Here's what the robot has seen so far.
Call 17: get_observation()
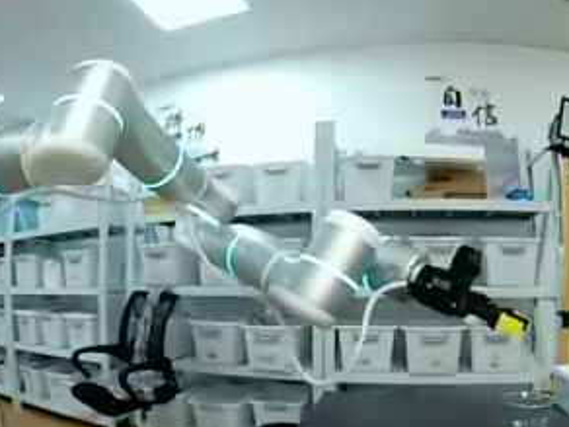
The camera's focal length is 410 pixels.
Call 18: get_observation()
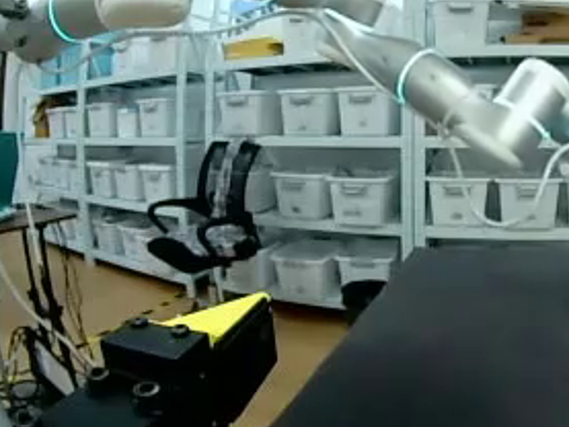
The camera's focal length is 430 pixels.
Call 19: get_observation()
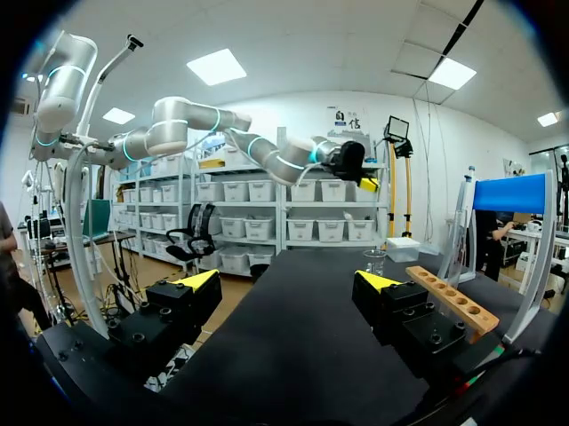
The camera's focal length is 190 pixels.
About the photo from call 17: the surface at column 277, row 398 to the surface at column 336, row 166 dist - 1.25 metres
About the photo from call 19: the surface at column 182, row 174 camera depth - 2.25 metres
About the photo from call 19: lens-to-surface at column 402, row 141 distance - 1.68 metres
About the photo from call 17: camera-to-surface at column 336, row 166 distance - 2.07 metres
